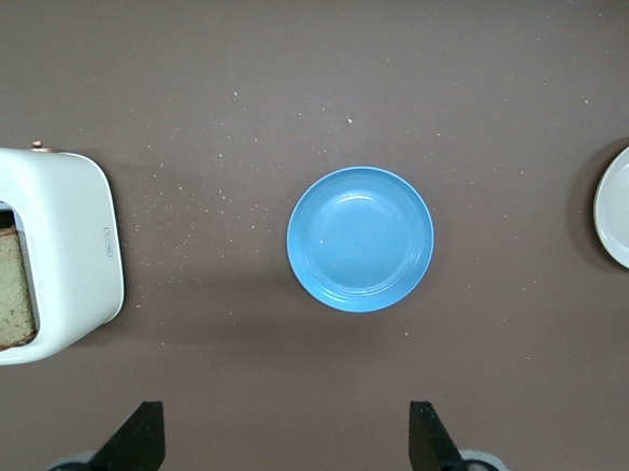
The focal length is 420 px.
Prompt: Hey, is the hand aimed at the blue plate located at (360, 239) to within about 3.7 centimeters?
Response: No

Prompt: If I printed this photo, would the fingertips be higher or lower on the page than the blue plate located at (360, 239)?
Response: Lower

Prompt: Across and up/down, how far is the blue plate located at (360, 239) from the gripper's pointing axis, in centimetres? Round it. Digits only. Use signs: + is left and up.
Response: (-7, +5)

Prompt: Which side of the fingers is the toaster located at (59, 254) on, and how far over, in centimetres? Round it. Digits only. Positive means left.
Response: +25

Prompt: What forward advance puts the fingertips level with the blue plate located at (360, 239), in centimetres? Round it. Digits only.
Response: 42

